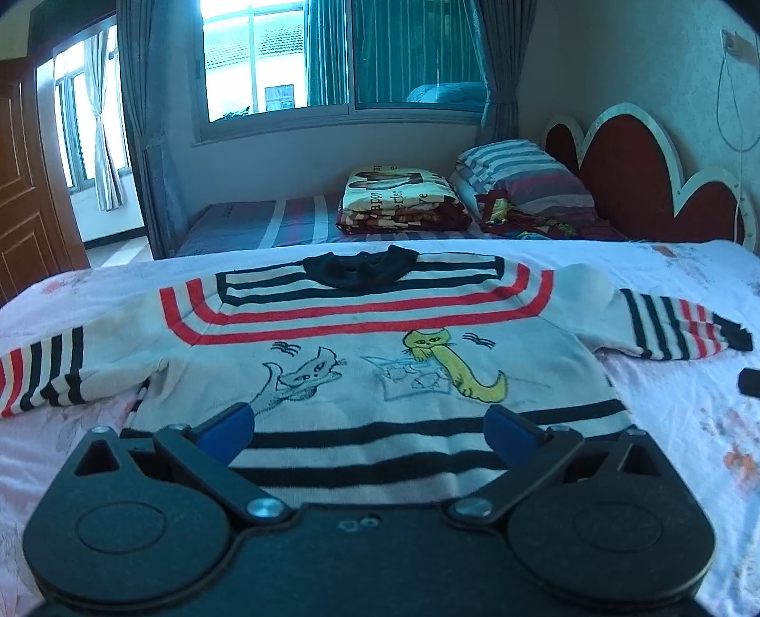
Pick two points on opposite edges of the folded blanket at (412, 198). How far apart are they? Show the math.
Physical size ≈ 44.3 cm
Endpoints: (340, 200), (459, 198)
Size in the image = √((459 - 340)² + (200 - 198)²) = 119 px
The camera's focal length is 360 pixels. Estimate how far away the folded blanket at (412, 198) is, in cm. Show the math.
Distance = focal length · physical size / size in the image = 360 · 44.3 / 119 = 134.0 cm
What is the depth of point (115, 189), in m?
2.644
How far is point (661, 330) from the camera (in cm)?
33.2
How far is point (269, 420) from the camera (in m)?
0.258
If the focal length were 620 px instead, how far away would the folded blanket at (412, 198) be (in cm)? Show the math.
Distance = focal length · physical size / size in the image = 620 · 44.3 / 119 = 230.8 cm
